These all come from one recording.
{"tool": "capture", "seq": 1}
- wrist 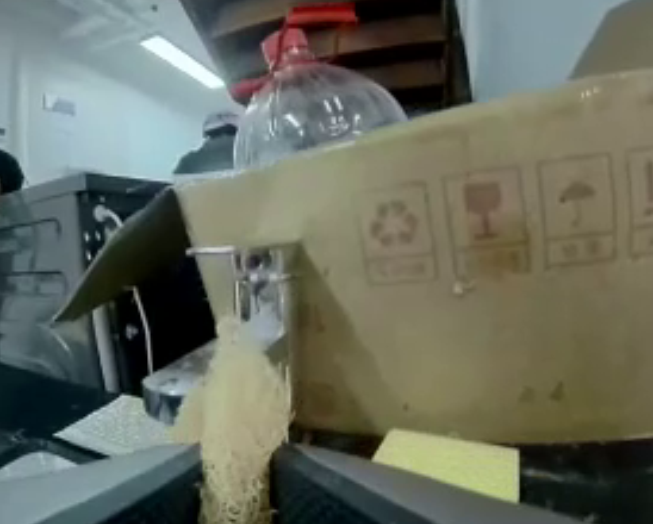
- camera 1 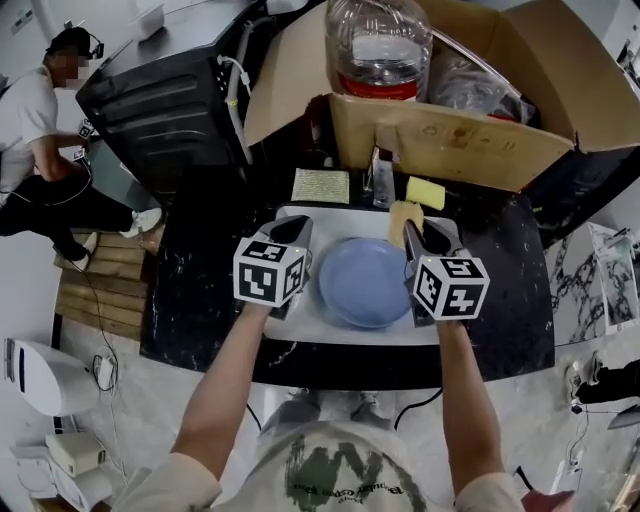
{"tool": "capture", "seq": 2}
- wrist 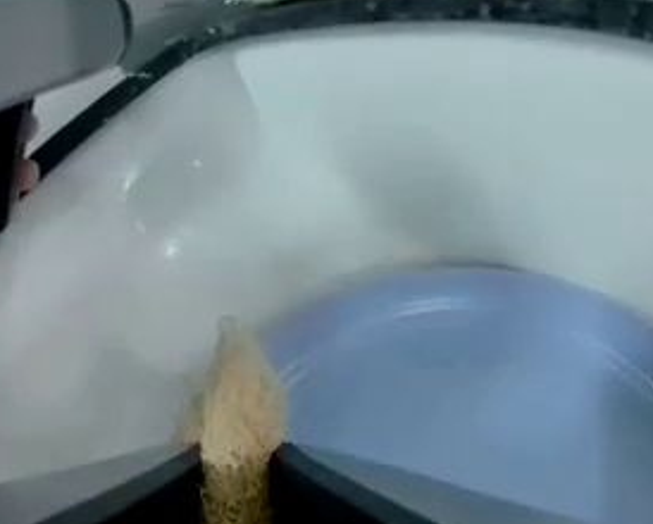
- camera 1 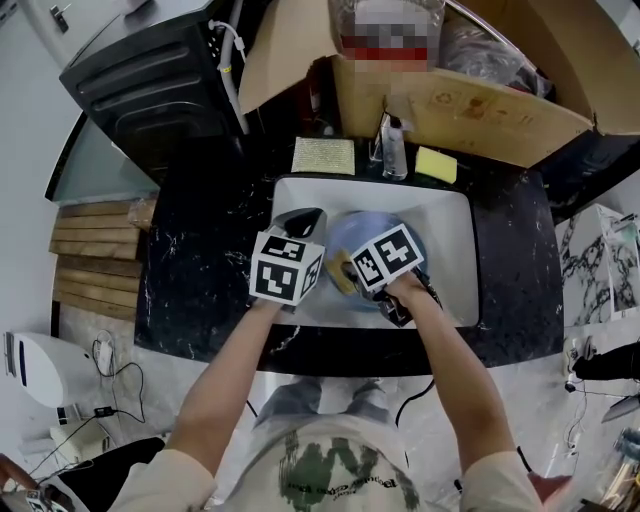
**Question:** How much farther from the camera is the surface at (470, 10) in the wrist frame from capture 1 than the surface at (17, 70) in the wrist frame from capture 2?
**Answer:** 157.0 cm.

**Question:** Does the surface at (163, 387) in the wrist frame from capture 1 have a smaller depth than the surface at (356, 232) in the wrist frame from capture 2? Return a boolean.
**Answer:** True

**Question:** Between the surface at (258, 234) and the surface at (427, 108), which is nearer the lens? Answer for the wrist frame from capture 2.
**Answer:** The surface at (427, 108).

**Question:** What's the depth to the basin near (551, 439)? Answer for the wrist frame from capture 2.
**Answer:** 15.0 cm.

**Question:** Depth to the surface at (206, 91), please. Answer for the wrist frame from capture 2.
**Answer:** 20.9 cm.

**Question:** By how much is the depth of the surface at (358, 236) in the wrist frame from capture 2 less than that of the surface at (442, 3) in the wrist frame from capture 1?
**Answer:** 128.0 cm.

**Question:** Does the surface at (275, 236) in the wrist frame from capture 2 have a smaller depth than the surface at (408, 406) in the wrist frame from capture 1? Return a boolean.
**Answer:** True

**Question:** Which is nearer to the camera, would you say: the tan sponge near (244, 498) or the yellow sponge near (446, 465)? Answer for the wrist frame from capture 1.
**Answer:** The tan sponge.

